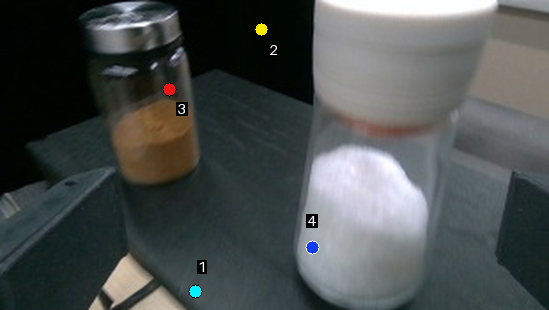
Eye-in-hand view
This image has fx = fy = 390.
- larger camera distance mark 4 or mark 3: mark 3
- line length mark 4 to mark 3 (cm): 14
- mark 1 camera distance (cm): 20
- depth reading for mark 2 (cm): 108
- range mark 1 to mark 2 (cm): 97
